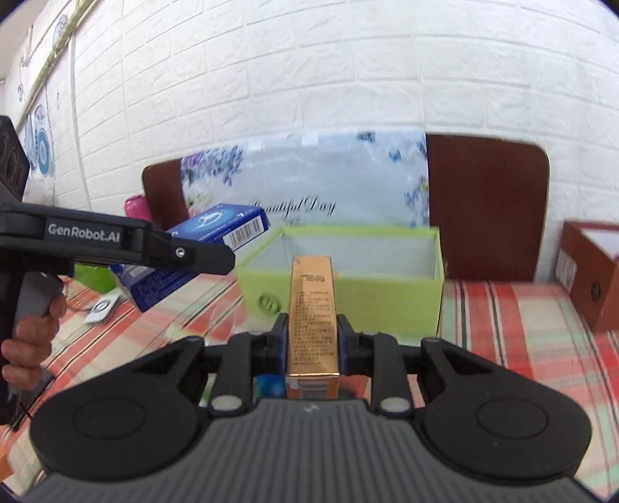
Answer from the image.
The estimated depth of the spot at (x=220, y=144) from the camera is 52.5 centimetres.
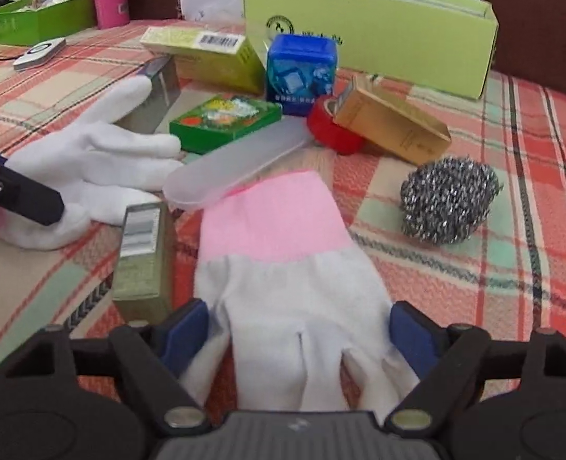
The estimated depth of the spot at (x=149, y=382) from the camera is 6.8 centimetres.
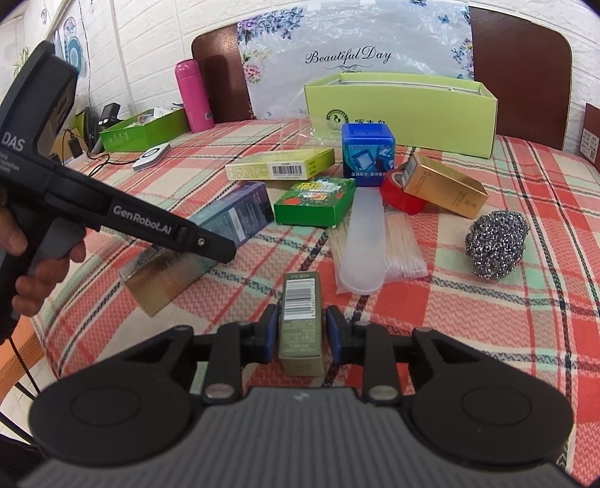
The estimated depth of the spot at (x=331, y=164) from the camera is 30.8 centimetres.
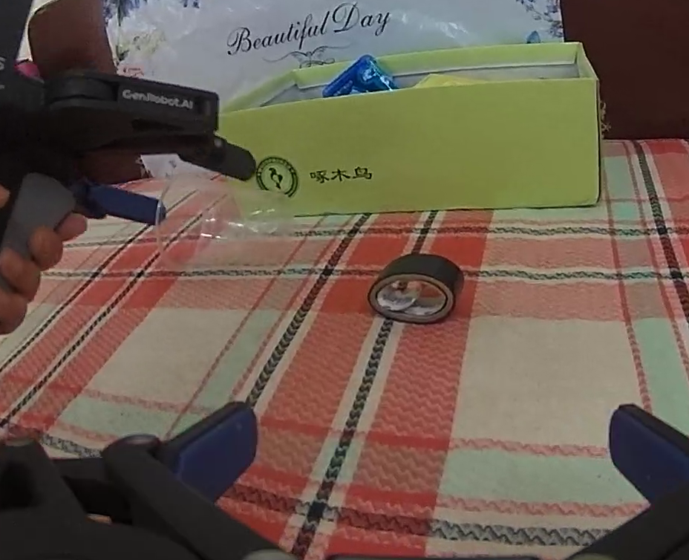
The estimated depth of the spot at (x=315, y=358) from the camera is 26.6 centimetres.
